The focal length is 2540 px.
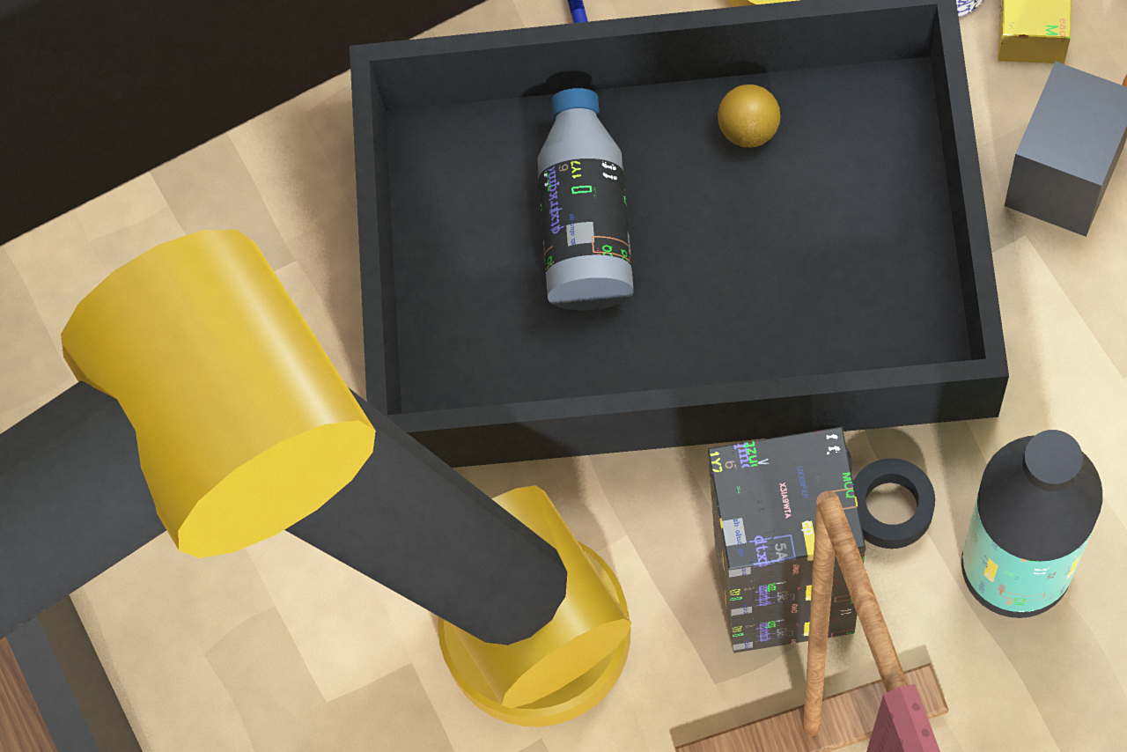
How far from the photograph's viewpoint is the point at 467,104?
1658mm

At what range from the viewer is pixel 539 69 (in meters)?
1.621

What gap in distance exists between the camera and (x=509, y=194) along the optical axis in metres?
1.634

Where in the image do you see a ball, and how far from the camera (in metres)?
(748, 115), 1.598 metres

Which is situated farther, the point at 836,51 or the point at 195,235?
the point at 836,51

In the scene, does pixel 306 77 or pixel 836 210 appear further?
pixel 306 77

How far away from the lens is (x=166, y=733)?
1534 millimetres

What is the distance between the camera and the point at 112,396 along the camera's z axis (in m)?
0.957

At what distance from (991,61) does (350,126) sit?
0.419 metres

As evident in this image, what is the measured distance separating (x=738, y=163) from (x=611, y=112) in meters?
0.090

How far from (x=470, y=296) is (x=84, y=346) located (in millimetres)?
661

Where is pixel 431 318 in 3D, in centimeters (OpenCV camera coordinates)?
(-8.3, -3.7, 160.9)

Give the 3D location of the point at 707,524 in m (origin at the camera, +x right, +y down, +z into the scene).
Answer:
(0.088, 0.091, 1.553)

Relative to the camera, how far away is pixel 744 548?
1.348m

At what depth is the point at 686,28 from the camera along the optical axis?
1.584 metres

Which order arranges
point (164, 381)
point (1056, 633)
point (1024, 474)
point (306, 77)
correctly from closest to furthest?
point (164, 381) < point (1024, 474) < point (1056, 633) < point (306, 77)

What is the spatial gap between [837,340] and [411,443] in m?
0.507

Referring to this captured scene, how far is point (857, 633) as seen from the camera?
1.523 metres
